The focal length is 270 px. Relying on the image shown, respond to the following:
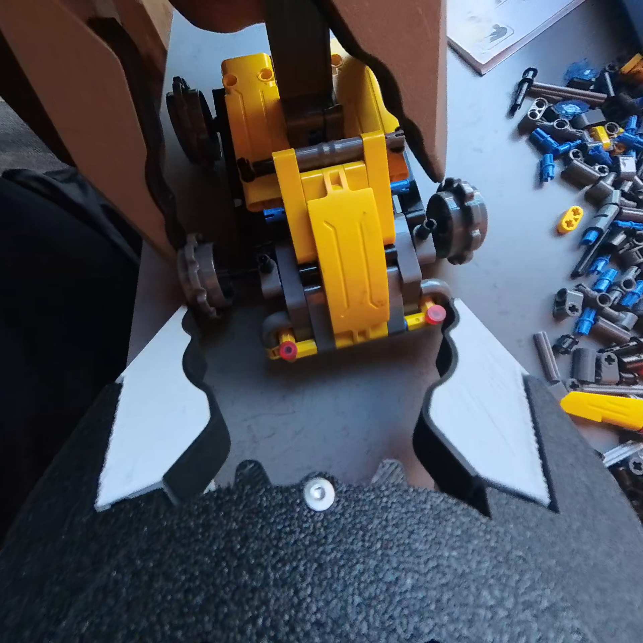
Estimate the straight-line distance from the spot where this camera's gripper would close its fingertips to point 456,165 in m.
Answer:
0.109

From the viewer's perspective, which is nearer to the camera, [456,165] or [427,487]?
[427,487]

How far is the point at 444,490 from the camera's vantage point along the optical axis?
0.222 ft

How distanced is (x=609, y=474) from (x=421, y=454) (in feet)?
0.129

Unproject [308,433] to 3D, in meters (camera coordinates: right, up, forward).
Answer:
(-0.006, -0.056, 0.136)

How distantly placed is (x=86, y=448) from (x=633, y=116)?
286mm

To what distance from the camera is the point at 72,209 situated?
9.55 inches

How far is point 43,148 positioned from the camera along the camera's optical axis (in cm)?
96.9

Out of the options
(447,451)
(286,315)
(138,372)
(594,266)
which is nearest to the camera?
(447,451)

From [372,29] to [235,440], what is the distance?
0.543ft

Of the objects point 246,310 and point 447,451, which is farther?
point 246,310

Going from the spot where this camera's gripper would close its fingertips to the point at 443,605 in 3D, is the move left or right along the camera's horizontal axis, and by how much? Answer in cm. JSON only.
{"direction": "right", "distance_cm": 1.8}

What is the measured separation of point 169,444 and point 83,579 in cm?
2.4

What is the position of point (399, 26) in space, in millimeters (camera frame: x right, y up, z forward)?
(22, 85, 78)

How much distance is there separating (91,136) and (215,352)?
0.096 m

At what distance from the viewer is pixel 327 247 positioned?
0.101 meters

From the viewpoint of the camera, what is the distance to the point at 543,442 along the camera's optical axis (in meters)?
0.065

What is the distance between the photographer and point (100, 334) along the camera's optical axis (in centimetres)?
19.4

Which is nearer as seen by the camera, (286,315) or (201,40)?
(286,315)

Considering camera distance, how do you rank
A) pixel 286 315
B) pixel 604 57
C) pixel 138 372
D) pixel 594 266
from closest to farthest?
pixel 138 372 < pixel 286 315 < pixel 594 266 < pixel 604 57

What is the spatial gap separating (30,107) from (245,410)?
0.428 feet

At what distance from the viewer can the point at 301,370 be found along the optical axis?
5.54 inches

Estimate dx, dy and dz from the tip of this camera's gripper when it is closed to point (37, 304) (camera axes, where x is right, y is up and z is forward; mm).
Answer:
(-174, -4, 13)

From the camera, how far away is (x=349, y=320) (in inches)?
4.33

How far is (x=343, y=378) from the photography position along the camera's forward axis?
140 millimetres

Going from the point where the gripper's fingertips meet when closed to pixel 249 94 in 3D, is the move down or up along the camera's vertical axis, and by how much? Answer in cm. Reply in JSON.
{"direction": "up", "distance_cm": 8.6}

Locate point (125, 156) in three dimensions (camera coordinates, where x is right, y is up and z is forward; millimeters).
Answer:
(-65, 55, 90)
